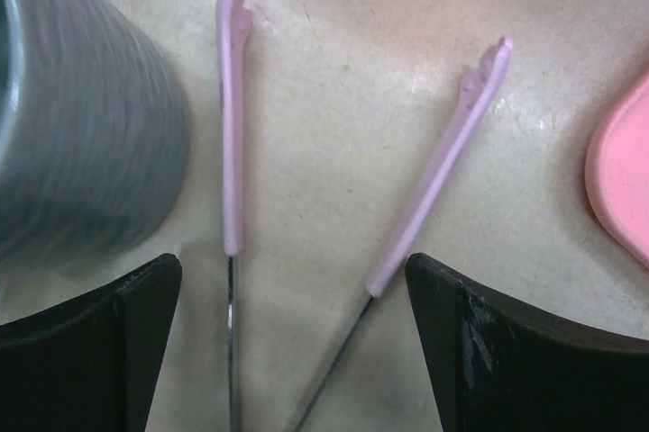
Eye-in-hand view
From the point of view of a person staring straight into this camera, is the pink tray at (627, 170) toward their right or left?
left
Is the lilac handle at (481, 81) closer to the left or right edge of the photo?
right
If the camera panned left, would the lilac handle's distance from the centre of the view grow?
yes
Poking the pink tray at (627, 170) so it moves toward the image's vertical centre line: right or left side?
right
